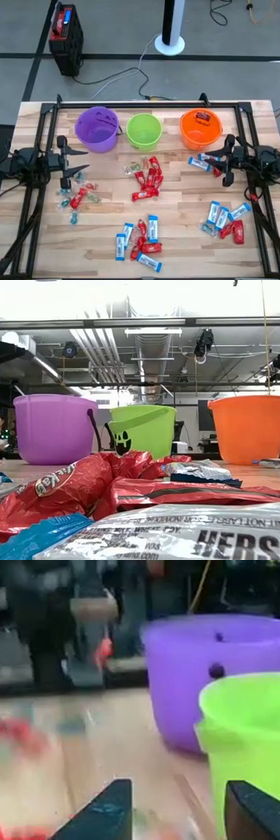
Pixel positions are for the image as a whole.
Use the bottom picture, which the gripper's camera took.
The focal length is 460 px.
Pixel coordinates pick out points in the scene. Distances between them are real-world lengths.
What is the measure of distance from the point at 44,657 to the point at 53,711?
0.328ft

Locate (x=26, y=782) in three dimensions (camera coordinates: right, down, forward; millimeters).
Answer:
(-117, 85, 475)

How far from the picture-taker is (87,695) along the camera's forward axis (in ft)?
2.414

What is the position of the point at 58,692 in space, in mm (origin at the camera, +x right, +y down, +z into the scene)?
(-130, -11, 748)

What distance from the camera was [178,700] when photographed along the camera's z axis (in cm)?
49.8

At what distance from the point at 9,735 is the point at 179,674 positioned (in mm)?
248

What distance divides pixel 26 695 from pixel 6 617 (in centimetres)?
20.2

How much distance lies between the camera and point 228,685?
1.325 ft

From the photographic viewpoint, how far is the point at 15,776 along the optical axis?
1.604 ft

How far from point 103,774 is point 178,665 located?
138 millimetres

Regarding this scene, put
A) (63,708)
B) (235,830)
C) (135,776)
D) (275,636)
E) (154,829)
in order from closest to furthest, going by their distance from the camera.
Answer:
(235,830) → (154,829) → (135,776) → (275,636) → (63,708)

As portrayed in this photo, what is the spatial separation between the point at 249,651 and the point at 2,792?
0.279 metres

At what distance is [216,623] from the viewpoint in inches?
24.05

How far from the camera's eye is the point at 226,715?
404 millimetres

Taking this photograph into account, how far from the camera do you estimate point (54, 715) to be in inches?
25.88

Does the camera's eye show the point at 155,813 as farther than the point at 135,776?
No

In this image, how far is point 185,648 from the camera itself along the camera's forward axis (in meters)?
0.464

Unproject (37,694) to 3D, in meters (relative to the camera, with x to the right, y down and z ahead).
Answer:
(-0.164, -0.008, 0.746)

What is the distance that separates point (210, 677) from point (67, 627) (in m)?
0.328

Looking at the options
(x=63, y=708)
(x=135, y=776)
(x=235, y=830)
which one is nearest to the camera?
(x=235, y=830)

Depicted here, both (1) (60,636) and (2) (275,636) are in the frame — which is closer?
(2) (275,636)

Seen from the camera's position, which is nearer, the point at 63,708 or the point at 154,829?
the point at 154,829

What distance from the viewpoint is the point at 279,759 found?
30.6 cm
